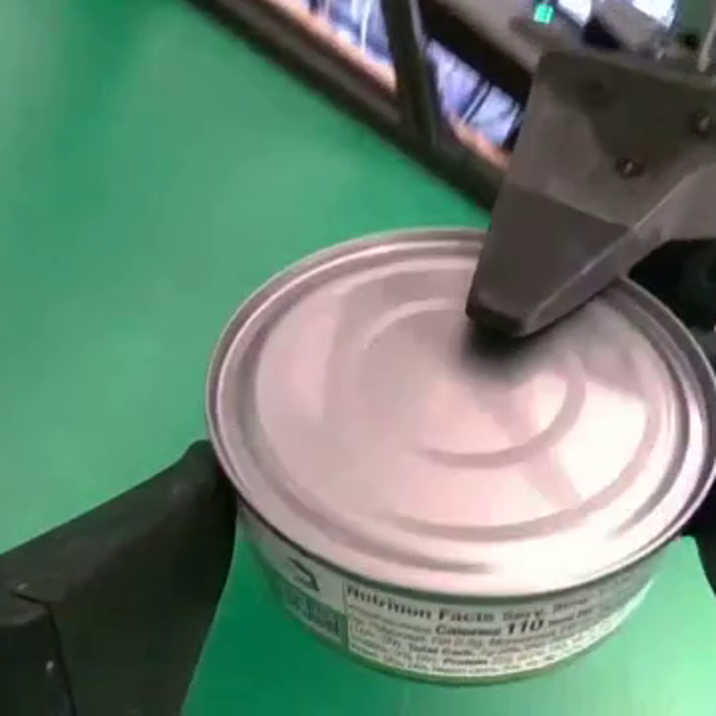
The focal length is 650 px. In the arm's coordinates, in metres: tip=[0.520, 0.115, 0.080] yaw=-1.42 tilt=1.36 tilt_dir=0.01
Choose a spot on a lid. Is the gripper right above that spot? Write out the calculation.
Lid: pixel (396, 398)
Spot straight below the gripper: (466, 469)
Offset right in the image ≈ -0.018 m
Offset up in the image ≈ 0.001 m
Image right, in the arm's axes = (cos(yaw), sin(yaw)) = (cos(-1.42), sin(-1.42)) = (0.150, -0.989)
Image up, in the arm's axes = (-sin(yaw), cos(yaw)) = (0.989, 0.150)
Move = offset right × image right + offset up × image up = -0.018 × (0.150, -0.989) + 0.001 × (0.989, 0.150) = (-0.002, 0.018) m
Target = tip + move = (0.520, 0.115) + (-0.002, 0.018) = (0.518, 0.133) m
Length of the move = √((-0.002)² + 0.018²) = 0.018 m
Lined up (within 0.02 m)? 0.018 < 0.02, so yes
